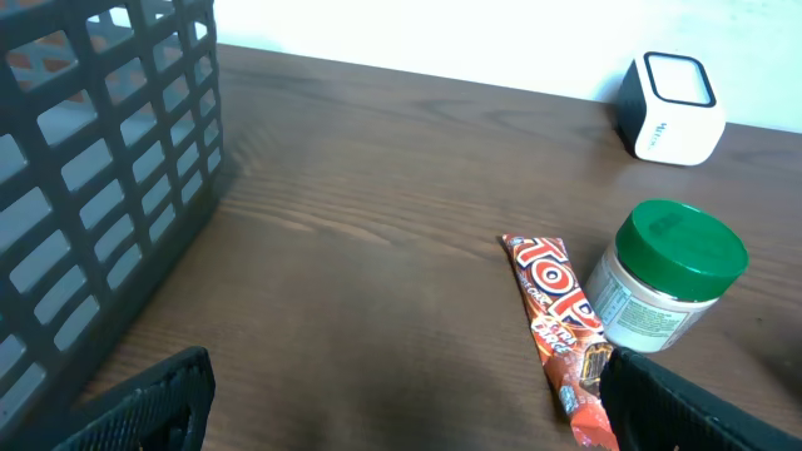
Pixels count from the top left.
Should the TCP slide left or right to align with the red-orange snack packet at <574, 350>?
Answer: right
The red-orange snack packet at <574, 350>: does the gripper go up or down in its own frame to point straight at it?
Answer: down
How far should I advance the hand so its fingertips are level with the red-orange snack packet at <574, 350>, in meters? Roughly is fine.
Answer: around 0.12m
